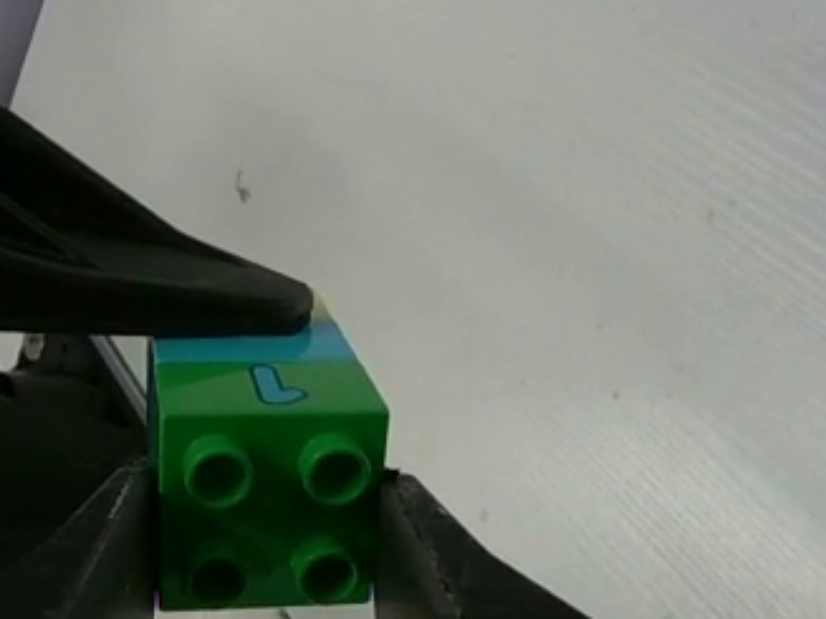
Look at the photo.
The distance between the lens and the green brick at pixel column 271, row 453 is 13.4 cm.
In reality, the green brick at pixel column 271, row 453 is 3.0 cm wide.
